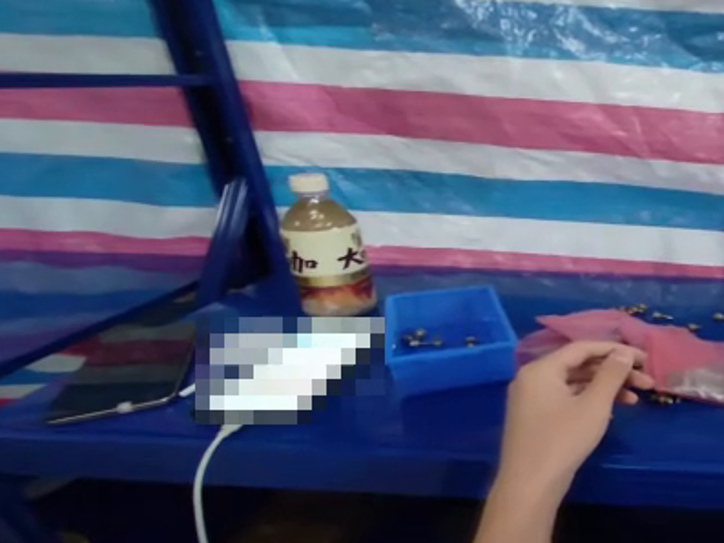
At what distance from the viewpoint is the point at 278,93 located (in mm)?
778

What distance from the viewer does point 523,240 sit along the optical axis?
0.725 metres

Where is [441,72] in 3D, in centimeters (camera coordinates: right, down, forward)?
(7.9, -28.8, 65.9)

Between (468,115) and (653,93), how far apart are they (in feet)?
0.696

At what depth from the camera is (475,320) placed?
1.899 feet

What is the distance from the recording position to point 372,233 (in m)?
0.841

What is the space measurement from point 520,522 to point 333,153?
0.626m

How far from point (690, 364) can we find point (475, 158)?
424 mm

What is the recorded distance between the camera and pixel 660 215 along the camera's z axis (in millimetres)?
638

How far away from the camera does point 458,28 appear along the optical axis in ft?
2.085

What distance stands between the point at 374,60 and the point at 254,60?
0.462 ft

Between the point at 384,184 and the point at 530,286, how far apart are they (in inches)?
9.78

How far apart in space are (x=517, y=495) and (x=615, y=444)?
14.7cm

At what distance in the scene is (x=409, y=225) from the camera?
2.649 feet

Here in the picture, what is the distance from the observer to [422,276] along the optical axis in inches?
32.30

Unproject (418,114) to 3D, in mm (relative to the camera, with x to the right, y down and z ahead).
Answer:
(60, -240, 709)

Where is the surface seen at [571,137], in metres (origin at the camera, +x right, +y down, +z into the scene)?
(0.211, -0.196, 0.606)

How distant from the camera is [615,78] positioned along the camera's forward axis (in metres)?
0.564
